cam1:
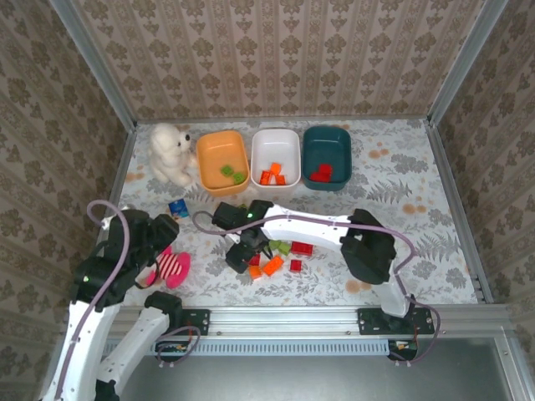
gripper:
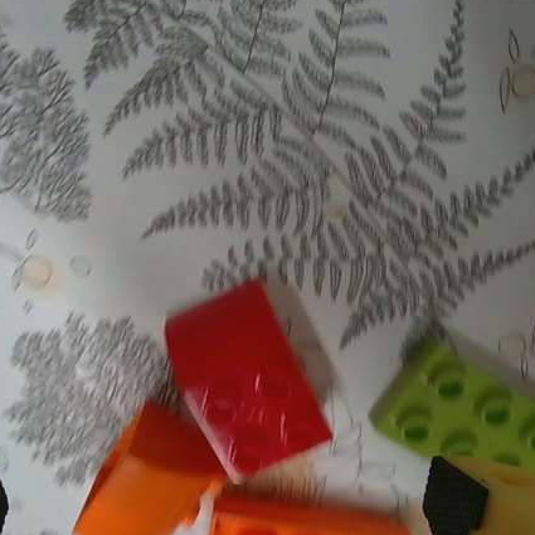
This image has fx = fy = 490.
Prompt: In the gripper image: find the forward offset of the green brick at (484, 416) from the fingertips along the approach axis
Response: Approximately 4.1 centimeters.

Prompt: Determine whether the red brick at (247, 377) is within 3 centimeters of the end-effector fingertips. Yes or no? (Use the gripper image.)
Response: No.

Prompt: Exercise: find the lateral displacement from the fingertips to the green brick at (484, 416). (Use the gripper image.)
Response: Right: 7.7 centimeters.

